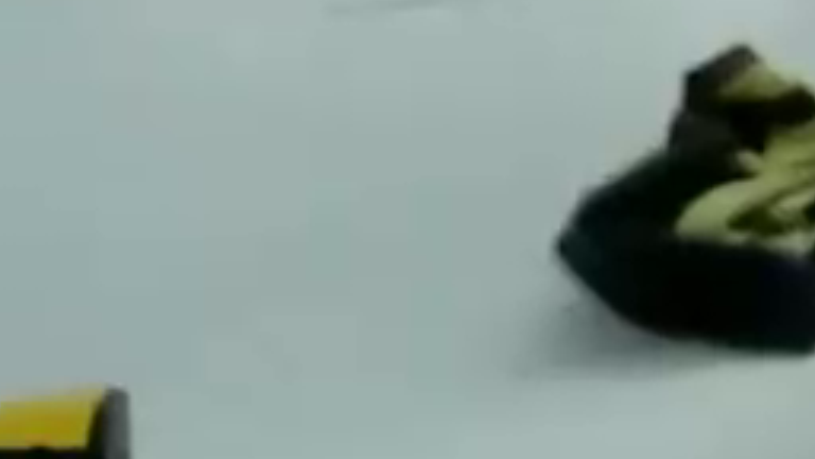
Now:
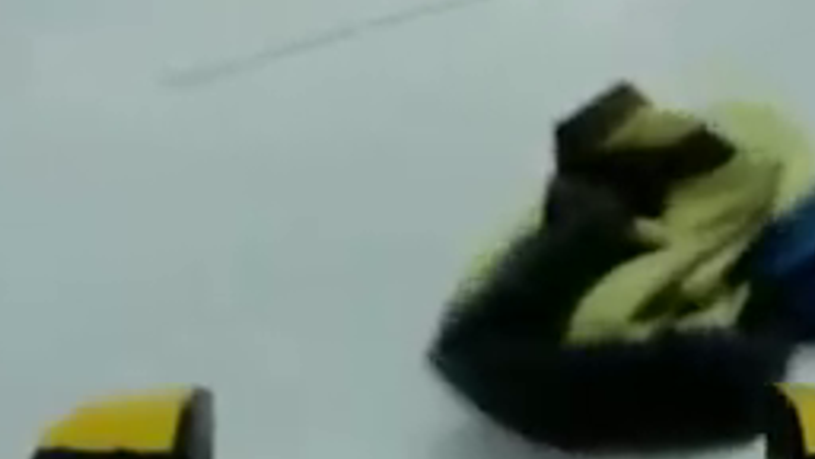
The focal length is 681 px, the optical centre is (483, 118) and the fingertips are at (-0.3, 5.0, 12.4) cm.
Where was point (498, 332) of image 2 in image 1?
[618, 221]
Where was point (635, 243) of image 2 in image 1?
[737, 170]
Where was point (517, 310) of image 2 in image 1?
[636, 208]
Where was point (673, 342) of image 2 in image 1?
[758, 255]
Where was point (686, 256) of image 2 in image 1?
[776, 187]
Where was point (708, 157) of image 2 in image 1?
[803, 112]
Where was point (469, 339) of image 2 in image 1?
[594, 221]
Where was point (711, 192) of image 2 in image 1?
[803, 140]
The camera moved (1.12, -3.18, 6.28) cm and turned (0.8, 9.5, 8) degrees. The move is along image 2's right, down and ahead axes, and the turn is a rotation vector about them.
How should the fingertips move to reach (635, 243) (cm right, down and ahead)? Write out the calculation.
Match in image 1: (737, 170)
Lens distortion: small
With the camera's turn undone = (737, 170) rotated by (-0.8, -9.5, -8) degrees = (620, 150)
Parallax in y = 150 − 243 = -93 px
Pixels from centre = 150 − 118 = 32 px
Depth = (focal length × move down − pixels from centre × move ahead) / parallax = (681 × (-3.18) − 32 × 6.28) / (-93) = (-2165.58 − 200.96) / (-93) = -2366.54 / (-93) = 25.4 cm
Right of the camera ≈ 5.8 cm
Down from the camera ≈ 4.8 cm
Offset = (right, down, depth) − fingertips = (5.8, 4.8, 25.4) − (-0.3, 5.0, 12.4) = (6.1, -0.2, 13.0) cm
If I closed now, would that point be between the fingertips? no
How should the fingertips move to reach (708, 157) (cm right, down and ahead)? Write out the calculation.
Match in image 1: (803, 112)
Lens distortion: too large to triangulate
Depth ≈ 26.4 cm
Right of the camera ≈ 9.1 cm
Down from the camera ≈ 1.6 cm
Offset = (right, down, depth) − fingertips = (9.1, 1.6, 26.4) − (-0.3, 5.0, 12.4) = (9.4, -3.4, 14.0) cm
If I closed now, would that point be between the fingertips? no
